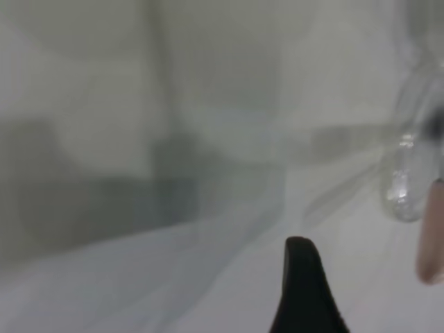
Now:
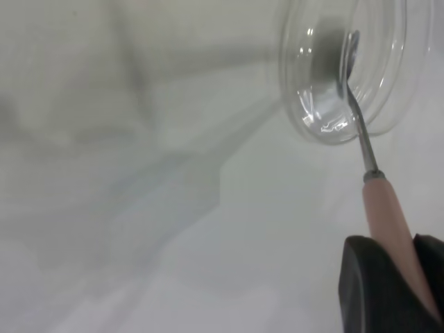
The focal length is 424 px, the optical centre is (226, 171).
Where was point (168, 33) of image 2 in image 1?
[323, 104]
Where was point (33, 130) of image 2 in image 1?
[232, 161]
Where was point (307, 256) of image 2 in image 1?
[359, 324]
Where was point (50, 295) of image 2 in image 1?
[198, 311]
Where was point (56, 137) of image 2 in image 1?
[242, 170]
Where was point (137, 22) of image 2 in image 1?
[309, 92]
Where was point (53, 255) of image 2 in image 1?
[210, 272]
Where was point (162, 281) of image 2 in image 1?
[265, 319]
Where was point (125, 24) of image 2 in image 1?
[303, 92]
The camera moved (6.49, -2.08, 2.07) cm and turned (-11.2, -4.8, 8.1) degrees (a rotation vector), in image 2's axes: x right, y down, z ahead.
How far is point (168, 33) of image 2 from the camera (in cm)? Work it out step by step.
Match in image 1: (323, 104)
Lens distortion: small
Corrected for the turn = (323, 104) rotated by (11.2, 4.8, -8.1) degrees = (350, -4)
Disparity in x = 350 - 168 = 182 px
Pixels from centre = 350 - 226 = 124 px
Depth = (focal length * move right - pixels from centre * move ahead) / disparity = (424 * 6.49 - 124 * 2.07) / 182 = (2751.76 - 256.68) / 182 = 2495.08 / 182 = 13.7 cm
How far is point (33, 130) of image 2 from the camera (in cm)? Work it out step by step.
Match in image 1: (232, 161)
Lens distortion: small
Corrected for the turn = (232, 161) rotated by (11.2, 4.8, -8.1) degrees = (261, 73)
Disparity in x = 261 - 33 = 228 px
Pixels from centre = 261 - 226 = 35 px
Depth = (focal length * move right - pixels from centre * move ahead) / disparity = (424 * 6.49 - 35 * 2.07) / 228 = (2751.76 - 72.45) / 228 = 2679.31 / 228 = 11.8 cm
